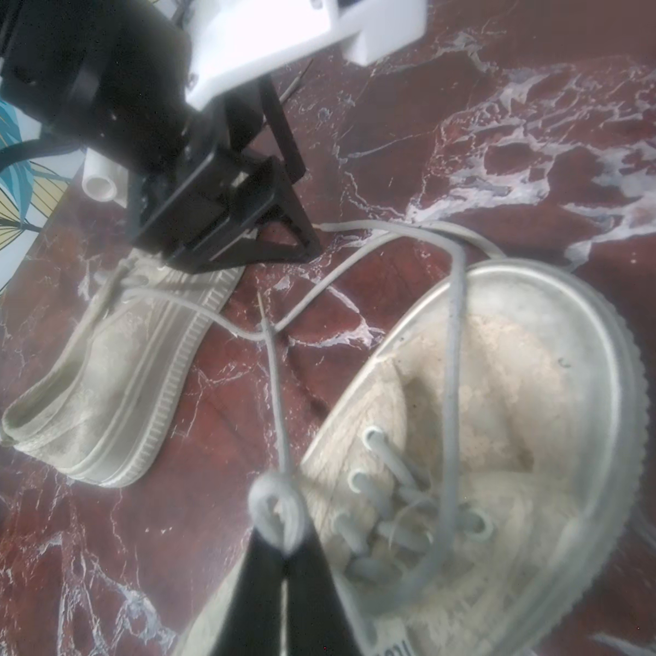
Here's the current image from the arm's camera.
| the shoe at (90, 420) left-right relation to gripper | left |
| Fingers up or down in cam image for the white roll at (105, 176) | up |
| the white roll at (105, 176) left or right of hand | left |
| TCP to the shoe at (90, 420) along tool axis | 117 mm |
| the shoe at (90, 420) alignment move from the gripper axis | left 120 mm / down 66 mm |
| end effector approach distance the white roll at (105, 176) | 348 mm |
